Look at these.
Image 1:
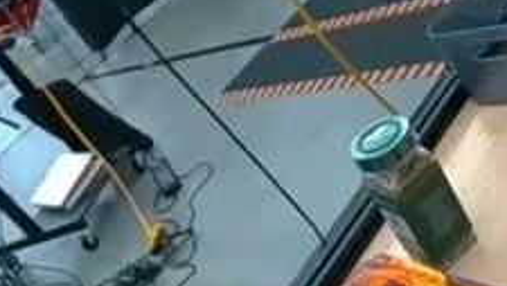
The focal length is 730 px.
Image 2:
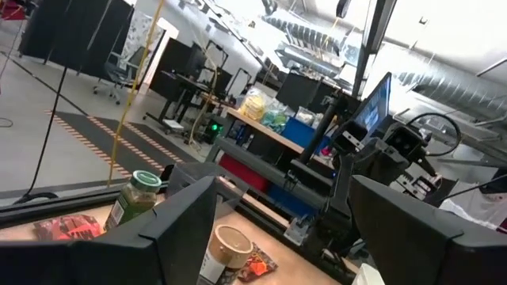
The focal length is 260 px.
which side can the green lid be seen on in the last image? left
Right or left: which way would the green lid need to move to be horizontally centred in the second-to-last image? left
